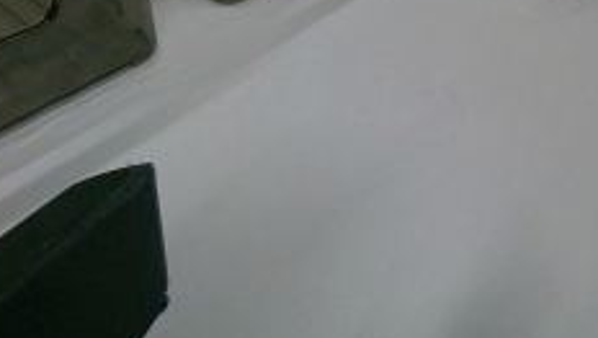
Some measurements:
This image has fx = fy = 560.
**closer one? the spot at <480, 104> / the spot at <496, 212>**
The spot at <496, 212>.

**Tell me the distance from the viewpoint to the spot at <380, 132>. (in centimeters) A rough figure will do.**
20 cm.

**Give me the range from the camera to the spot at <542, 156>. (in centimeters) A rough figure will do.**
20 cm.

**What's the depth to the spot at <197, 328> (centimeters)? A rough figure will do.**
16 cm.

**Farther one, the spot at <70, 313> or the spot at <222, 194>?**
The spot at <222, 194>.

